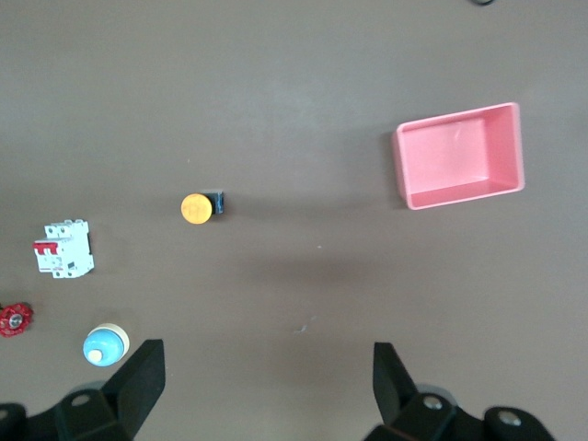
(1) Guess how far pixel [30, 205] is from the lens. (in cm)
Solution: 53.7cm.
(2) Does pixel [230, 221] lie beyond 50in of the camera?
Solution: No.
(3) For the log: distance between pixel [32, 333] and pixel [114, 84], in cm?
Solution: 42.3cm.
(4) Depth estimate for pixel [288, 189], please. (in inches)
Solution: 20.5in.
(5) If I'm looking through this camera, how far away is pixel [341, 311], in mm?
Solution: 556mm.
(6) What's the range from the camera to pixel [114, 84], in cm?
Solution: 50.0cm.
